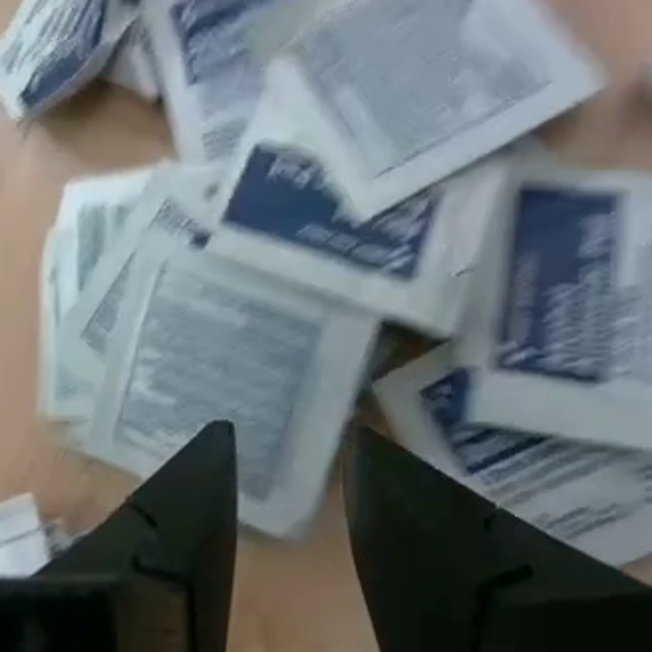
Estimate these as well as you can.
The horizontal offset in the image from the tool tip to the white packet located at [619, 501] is 59 millimetres to the right.
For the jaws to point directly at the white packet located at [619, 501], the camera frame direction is down.
